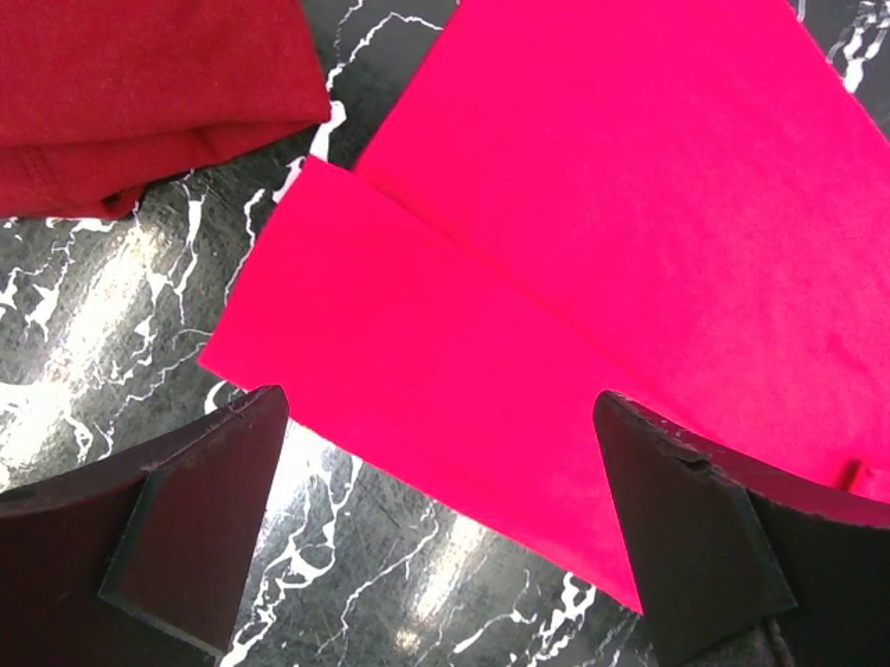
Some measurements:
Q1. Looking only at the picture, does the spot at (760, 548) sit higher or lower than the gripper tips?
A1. Lower.

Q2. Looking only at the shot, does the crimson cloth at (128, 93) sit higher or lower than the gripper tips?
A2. Higher.

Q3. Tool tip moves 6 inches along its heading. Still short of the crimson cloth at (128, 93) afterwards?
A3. No.

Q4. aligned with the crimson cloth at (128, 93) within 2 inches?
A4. No.

